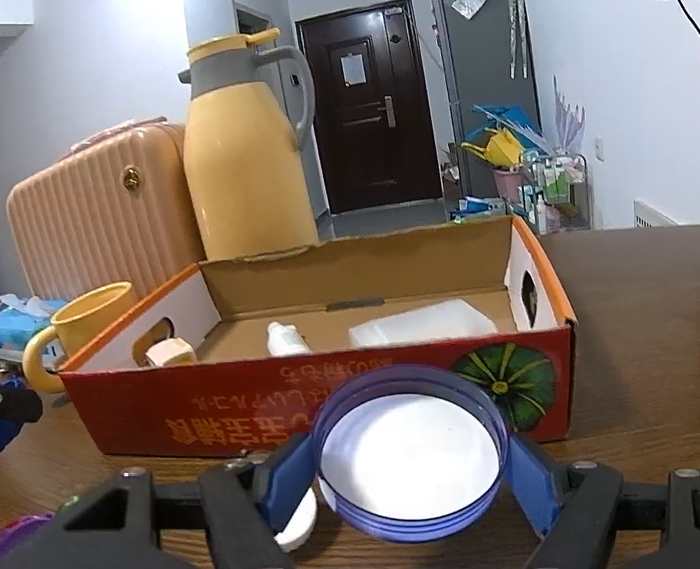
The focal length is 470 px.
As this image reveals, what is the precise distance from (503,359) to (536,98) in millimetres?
2949

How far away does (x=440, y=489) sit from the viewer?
0.427ft

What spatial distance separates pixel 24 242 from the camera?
1.879 feet

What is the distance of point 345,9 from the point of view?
418.7 centimetres

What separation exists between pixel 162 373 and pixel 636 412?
0.904ft

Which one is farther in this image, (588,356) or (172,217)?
(172,217)

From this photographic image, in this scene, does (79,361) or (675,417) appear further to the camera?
(79,361)

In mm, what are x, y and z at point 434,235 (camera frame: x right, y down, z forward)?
(76, -45, 427)

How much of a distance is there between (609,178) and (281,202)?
4.900 feet

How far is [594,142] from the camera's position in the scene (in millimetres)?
1667

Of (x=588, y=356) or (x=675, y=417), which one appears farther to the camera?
(x=588, y=356)

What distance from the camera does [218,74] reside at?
19.31 inches

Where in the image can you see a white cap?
[298,526]

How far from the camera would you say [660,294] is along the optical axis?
359 mm

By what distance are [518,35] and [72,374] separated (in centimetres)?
304.5

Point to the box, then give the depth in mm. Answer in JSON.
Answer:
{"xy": [219, 418], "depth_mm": 262}

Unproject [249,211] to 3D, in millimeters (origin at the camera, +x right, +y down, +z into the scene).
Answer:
(-113, -82, 519)

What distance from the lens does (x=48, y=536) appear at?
5.7cm

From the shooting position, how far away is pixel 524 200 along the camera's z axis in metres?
2.228
